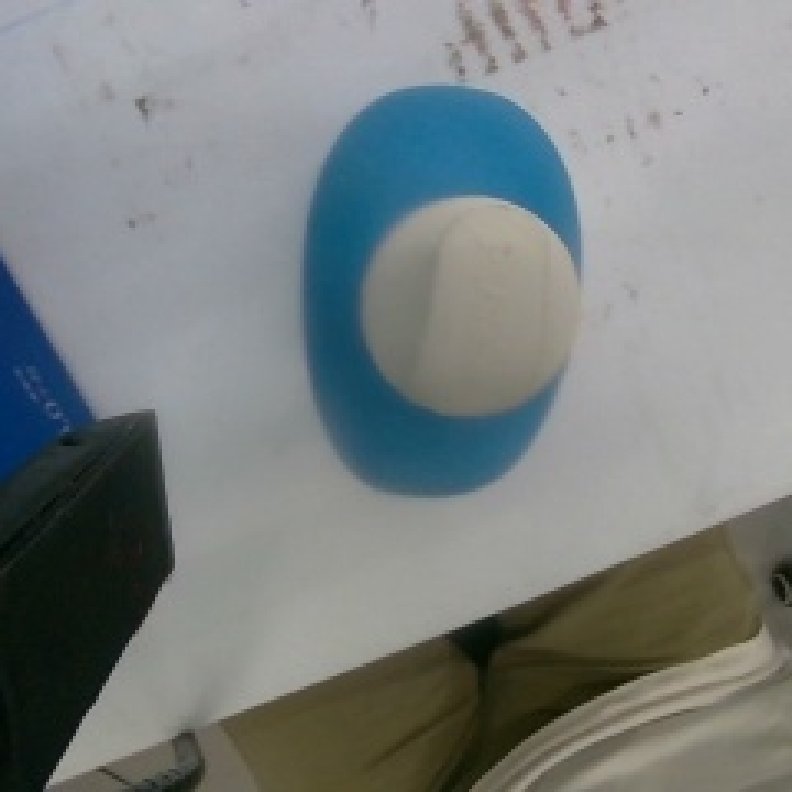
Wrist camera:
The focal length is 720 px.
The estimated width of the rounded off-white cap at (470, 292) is 3.2 cm.
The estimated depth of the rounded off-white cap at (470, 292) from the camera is 9.8 cm.
